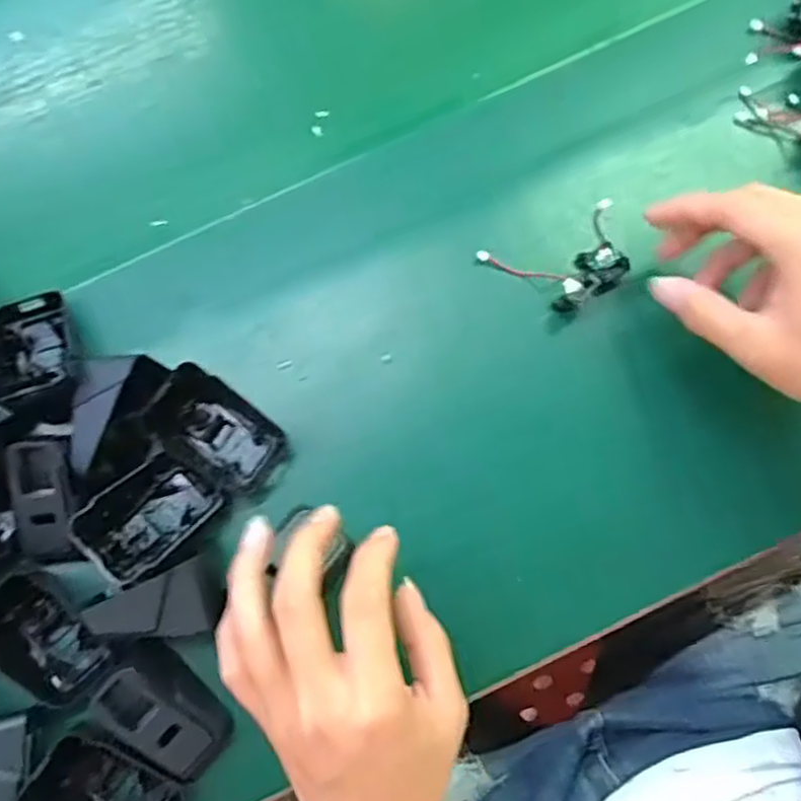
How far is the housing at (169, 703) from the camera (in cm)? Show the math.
Edges: (112, 649), (228, 744)
Real size ~ 7.6 cm
Apparent size = sqrt((228 - 112)**2 + (744 - 649)**2) = 150 px
Focal length ~ 710 px
Depth = focal length * real size / apparent size = 710 * 7.6 / 150 = 36.0 cm
